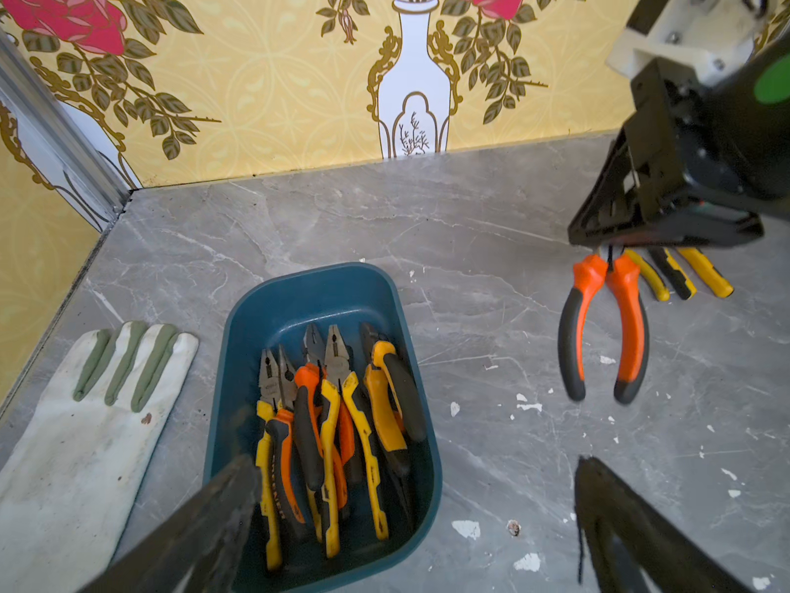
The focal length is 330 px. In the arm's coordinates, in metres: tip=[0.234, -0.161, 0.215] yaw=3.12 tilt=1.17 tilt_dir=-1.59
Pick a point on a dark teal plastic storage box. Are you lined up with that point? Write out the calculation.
Dark teal plastic storage box: at (346, 295)
Where the gripper would land if it went straight down: (415, 533)
Offset right in the image ≈ -0.076 m
Offset up in the image ≈ 0.209 m
Image right, in the arm's axes = (cos(yaw), sin(yaw)) = (cos(3.12), sin(3.12)) = (-1.000, 0.022)
Image up, in the arm's axes = (-sin(yaw), cos(yaw)) = (-0.022, -1.000)
Move = offset right · image right + offset up · image up = -0.076 · (-1.000, 0.022) + 0.209 · (-0.022, -1.000) = (0.071, -0.211) m
New position = tip + move = (0.234, -0.161) + (0.071, -0.211) = (0.305, -0.372) m
Distance to move = √(0.071² + (-0.211)²) = 0.223 m
Lined up (within 0.02 m)? 0.223 ≥ 0.02, so no
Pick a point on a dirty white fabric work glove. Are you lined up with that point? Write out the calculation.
Dirty white fabric work glove: at (37, 536)
Where the gripper would land if it went straight down: (415, 533)
Offset right in the image ≈ -0.302 m
Offset up in the image ≈ 0.005 m
Image right, in the arm's axes = (cos(yaw), sin(yaw)) = (cos(3.12), sin(3.12)) = (-1.000, 0.022)
Image up, in the arm's axes = (-sin(yaw), cos(yaw)) = (-0.022, -1.000)
Move = offset right · image right + offset up · image up = -0.302 · (-1.000, 0.022) + 0.005 · (-0.022, -1.000) = (0.302, -0.012) m
New position = tip + move = (0.234, -0.161) + (0.302, -0.012) = (0.536, -0.173) m
Distance to move = √(0.302² + (-0.012)²) = 0.302 m
Lined up (within 0.02 m)? 0.302 ≥ 0.02, so no
